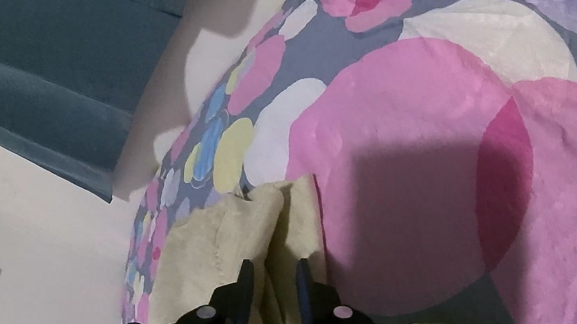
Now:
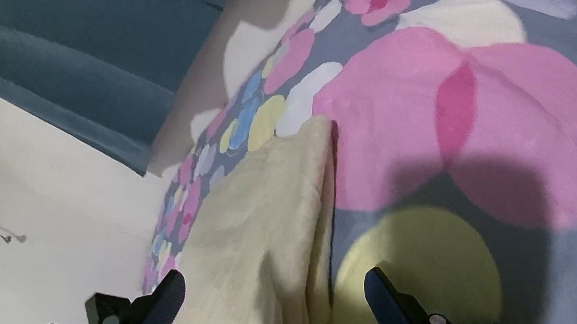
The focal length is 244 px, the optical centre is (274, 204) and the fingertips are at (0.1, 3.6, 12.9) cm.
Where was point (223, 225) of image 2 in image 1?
[182, 300]
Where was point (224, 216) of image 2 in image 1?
[182, 289]
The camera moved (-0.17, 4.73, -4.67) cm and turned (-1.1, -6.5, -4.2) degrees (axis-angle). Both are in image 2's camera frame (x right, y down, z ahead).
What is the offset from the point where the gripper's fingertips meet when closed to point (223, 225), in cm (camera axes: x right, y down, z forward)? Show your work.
Match in image 1: (182, 300)
Lens distortion: too large to triangulate
Depth by eye ≈ 24.7 cm
Right of the camera = (x - centre x) * depth / focal length = (223 - 274) * 24.7 / 244 = -5.2 cm
Down from the camera = (y - centre y) * depth / focal length = (225 - 204) * 24.7 / 244 = 2.1 cm
Offset = (right, down, depth) - fingertips = (-5.2, 2.1, 24.7) - (0.1, 3.6, 12.9) = (-5.3, -1.5, 11.8) cm
Between the fingers? no
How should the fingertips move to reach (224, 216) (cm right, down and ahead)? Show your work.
Match in image 1: (182, 289)
Lens distortion: significant, but it mostly cancels in the depth
Corrected for the turn = (182, 289) rotated by (1.1, 6.5, 4.2) degrees = (207, 275)
Disparity in y = 275 - 216 = 59 px
Pixels from centre = 275 - 204 = 71 px
Depth = (focal length * move down - pixels from centre * move ahead) / disparity = (244 * 4.73 - 71 * (-4.67)) / 59 = (1154.12 - (-331.57)) / 59 = 1485.69 / 59 = 25.2 cm
Right of the camera ≈ -5.3 cm
Down from the camera ≈ 1.3 cm
Offset = (right, down, depth) - fingertips = (-5.3, 1.3, 25.2) - (0.1, 3.6, 12.9) = (-5.4, -2.3, 12.3) cm
Between the fingers? no
